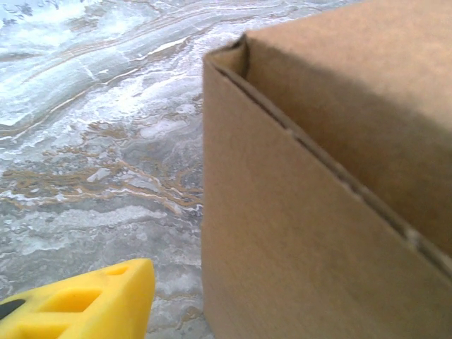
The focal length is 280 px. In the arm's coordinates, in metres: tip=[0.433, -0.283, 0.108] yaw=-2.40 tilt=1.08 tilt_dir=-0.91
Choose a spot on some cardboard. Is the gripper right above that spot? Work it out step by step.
Cardboard: pixel (327, 233)
Where the gripper would land: (233, 274)
Gap right in the image ≈ 0.011 m
Gap up in the image ≈ -0.004 m
Image right, in the arm's axes = (cos(yaw), sin(yaw)) = (cos(-2.40), sin(-2.40)) = (-0.737, -0.675)
Image up, in the arm's axes = (-sin(yaw), cos(yaw)) = (0.675, -0.737)
Move = gap right × image right + gap up × image up = 0.011 × (-0.737, -0.675) + (-0.004) × (0.675, -0.737) = (-0.011, -0.004) m
Goal = tip + move = (0.433, -0.283) + (-0.011, -0.004) = (0.422, -0.287) m
Distance to move = √((-0.011)² + (-0.004)²) = 0.012 m
Lined up (within 0.02 m)? 0.012 < 0.02, so yes
